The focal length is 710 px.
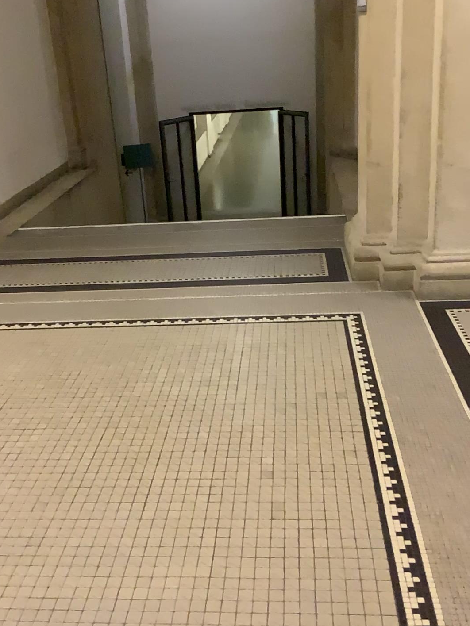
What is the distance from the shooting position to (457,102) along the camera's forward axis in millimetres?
3747

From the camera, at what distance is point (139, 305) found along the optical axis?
4278mm

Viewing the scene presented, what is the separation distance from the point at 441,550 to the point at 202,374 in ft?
4.88

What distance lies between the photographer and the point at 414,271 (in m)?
4.19

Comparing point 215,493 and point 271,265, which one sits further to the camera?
point 271,265

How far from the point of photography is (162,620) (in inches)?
79.4

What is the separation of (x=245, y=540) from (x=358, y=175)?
9.23 feet

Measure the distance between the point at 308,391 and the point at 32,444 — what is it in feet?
3.94

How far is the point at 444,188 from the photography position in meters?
3.94

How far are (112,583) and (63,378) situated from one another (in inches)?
57.4

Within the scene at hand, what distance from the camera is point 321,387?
10.5 feet

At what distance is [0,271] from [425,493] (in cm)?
352

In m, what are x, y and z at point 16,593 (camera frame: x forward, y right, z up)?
(2.14, -0.65, -0.84)

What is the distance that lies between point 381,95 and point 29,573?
3.20 meters

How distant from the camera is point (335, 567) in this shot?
2.17m

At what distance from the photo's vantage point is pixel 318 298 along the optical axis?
4.19 meters

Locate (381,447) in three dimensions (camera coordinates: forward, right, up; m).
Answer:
(2.72, 0.56, -0.51)

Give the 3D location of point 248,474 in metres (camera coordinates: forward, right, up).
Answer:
(2.63, 0.05, -0.59)

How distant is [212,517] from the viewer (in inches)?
95.2
